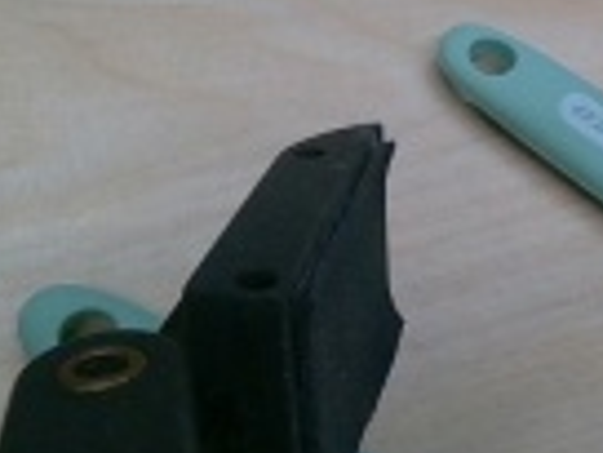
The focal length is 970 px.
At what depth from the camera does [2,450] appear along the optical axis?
71 mm

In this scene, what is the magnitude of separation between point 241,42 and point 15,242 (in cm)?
4.6

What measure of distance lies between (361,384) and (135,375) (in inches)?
1.02

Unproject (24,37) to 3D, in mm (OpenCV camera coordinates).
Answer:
(-40, -28, 159)

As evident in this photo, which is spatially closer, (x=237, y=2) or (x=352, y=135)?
(x=352, y=135)

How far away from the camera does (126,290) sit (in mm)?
142

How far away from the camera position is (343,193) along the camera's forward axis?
93mm

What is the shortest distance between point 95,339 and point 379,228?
34mm

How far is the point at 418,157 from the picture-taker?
15.5 centimetres

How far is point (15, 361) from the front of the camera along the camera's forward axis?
13.7 centimetres

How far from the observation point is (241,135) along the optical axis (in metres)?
0.154

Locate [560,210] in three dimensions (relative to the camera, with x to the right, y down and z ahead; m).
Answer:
(0.042, -0.002, 0.152)

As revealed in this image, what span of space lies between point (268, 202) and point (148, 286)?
54mm

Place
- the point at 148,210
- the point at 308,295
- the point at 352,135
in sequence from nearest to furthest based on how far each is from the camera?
1. the point at 308,295
2. the point at 352,135
3. the point at 148,210

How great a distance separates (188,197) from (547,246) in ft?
0.179

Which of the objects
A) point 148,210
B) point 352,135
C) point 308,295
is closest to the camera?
point 308,295

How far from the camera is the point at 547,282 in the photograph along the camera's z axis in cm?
14.7

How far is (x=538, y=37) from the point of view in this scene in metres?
0.168

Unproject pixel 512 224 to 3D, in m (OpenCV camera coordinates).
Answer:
(0.033, 0.000, 0.151)

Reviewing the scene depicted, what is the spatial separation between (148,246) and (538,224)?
58mm

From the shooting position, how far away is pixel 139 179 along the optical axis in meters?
0.150

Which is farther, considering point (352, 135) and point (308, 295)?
point (352, 135)
